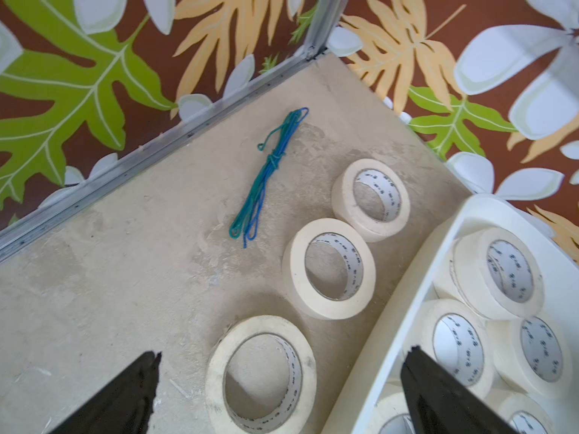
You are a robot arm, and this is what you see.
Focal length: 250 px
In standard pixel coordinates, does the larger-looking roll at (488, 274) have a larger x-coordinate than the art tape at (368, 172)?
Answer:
Yes.
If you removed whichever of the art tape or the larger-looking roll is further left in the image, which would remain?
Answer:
The larger-looking roll.
